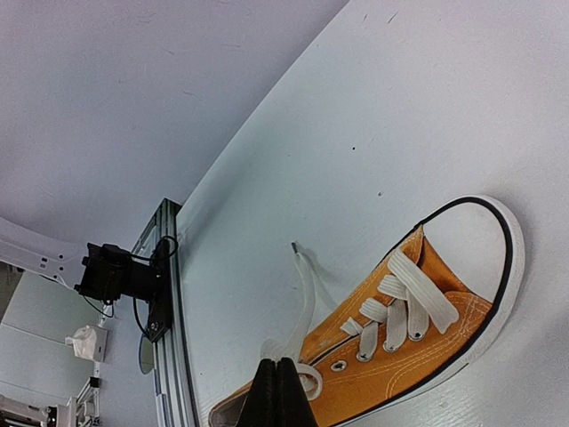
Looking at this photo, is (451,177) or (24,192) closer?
(451,177)

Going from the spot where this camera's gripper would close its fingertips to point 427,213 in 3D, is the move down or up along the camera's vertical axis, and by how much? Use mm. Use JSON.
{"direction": "up", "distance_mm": 51}

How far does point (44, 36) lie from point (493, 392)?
69.4cm

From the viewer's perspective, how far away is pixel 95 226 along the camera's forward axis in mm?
611

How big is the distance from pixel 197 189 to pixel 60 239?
377 mm

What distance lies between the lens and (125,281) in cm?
44.8

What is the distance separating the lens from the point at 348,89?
1.133 ft

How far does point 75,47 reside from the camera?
1.256ft

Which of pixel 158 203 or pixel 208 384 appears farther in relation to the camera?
pixel 158 203

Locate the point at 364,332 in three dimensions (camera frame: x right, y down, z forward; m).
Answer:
(0.048, 0.065, 0.157)

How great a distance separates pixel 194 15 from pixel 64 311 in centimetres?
148.9

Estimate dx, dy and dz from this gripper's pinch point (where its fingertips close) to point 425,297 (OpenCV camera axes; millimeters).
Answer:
(71, -10, 43)

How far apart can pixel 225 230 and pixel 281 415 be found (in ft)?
1.25

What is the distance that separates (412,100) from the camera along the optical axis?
10.29 inches

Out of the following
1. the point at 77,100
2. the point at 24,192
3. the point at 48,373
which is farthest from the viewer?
the point at 48,373

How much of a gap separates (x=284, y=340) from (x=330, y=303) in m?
0.06

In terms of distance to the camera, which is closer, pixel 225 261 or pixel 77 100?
pixel 225 261

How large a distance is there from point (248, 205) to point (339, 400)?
290 millimetres

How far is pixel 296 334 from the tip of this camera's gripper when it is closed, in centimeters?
17.4

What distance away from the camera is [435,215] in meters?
0.17

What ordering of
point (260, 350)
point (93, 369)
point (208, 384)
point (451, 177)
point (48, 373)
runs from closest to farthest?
1. point (451, 177)
2. point (260, 350)
3. point (208, 384)
4. point (93, 369)
5. point (48, 373)

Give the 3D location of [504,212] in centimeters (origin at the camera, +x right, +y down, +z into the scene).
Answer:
(12.3, -0.1, 13.5)

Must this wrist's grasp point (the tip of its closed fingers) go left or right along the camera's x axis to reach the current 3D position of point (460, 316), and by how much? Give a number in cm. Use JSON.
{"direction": "right", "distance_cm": 9.2}

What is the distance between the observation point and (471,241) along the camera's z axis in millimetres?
140

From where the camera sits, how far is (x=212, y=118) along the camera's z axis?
1.763 feet

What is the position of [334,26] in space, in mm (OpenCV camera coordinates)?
(94, -311, 437)

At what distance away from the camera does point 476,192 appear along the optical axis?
7.32 inches
